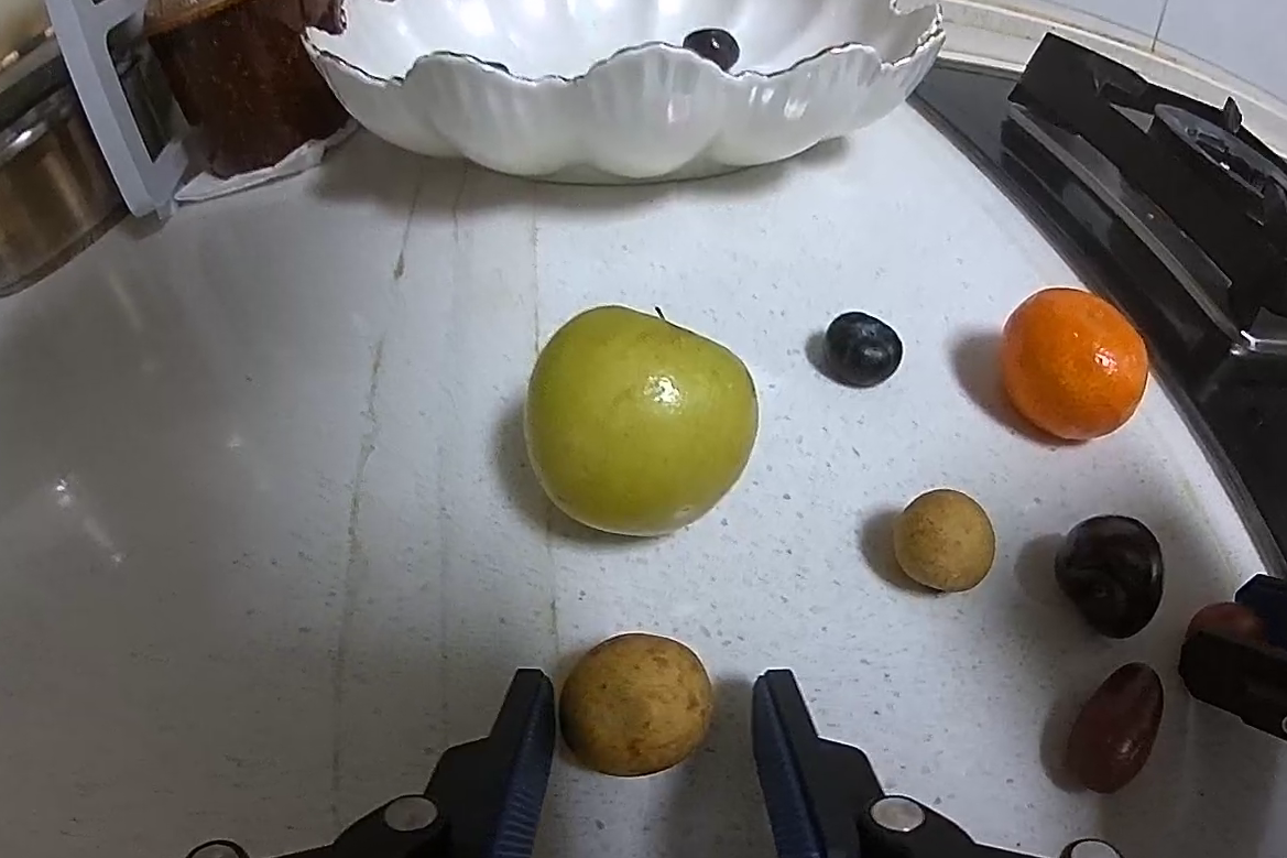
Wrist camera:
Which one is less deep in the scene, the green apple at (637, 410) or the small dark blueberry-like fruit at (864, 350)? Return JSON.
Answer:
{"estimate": "green apple"}
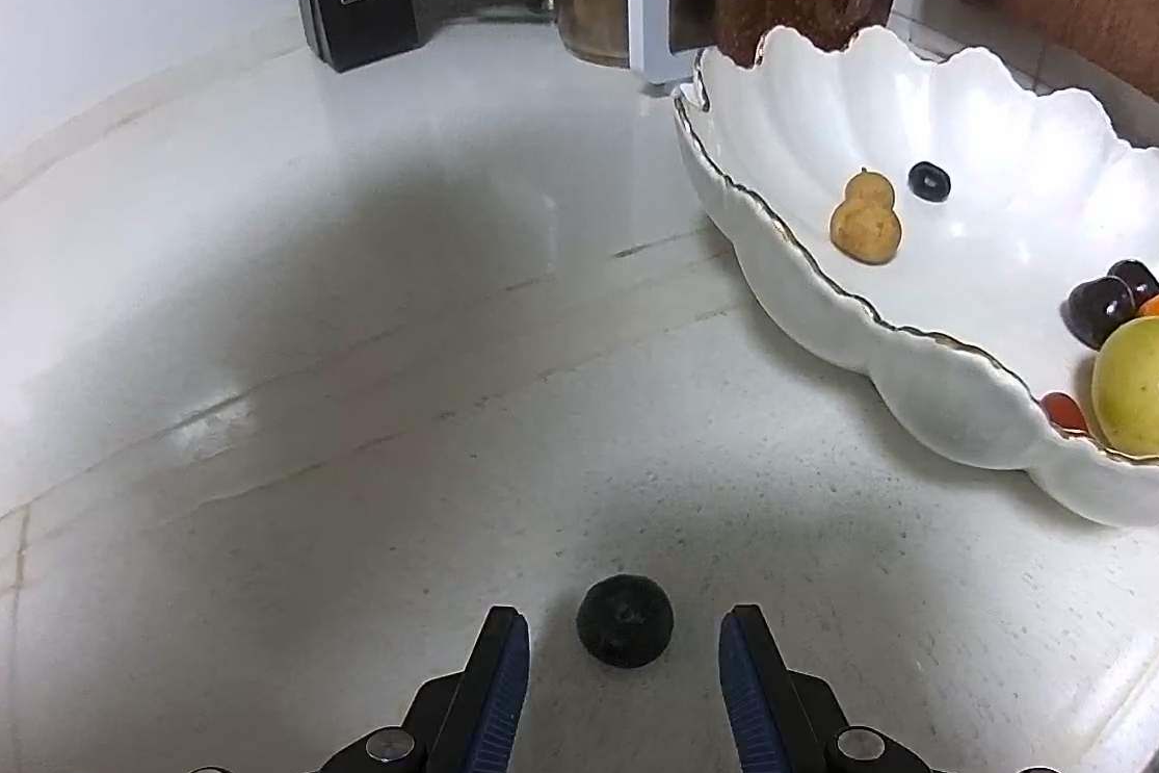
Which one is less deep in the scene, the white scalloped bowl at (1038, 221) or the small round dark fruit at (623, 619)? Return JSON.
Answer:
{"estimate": "small round dark fruit"}
